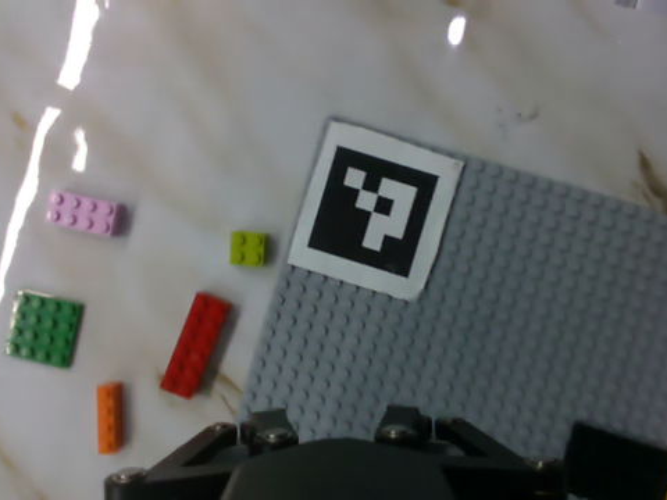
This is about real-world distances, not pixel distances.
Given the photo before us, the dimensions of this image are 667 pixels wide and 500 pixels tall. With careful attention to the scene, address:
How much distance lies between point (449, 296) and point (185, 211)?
133 mm

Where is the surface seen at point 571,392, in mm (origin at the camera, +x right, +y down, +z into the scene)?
(111, 66, 290)

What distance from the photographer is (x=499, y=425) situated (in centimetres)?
29.3

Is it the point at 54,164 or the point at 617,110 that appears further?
the point at 54,164

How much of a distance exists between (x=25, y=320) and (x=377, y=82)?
204 mm

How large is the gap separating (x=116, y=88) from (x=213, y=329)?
12.6 cm

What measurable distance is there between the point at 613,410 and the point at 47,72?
1.026 feet

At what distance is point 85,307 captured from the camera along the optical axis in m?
0.309

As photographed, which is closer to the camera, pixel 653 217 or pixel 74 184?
pixel 653 217

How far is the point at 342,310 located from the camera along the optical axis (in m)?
0.299

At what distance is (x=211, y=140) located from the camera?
0.303 metres

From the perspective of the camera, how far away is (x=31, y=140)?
0.310m

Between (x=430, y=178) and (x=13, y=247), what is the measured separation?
0.205m

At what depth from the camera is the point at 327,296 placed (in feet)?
0.978

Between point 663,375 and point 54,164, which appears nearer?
point 663,375

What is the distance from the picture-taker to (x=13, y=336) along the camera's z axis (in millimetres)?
308

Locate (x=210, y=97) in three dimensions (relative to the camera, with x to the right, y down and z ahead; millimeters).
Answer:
(-59, -73, 303)

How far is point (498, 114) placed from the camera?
11.54 inches

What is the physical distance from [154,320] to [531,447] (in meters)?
0.188

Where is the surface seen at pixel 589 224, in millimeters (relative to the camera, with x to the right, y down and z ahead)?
(119, -12, 289)

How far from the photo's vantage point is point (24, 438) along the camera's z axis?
31.2 centimetres
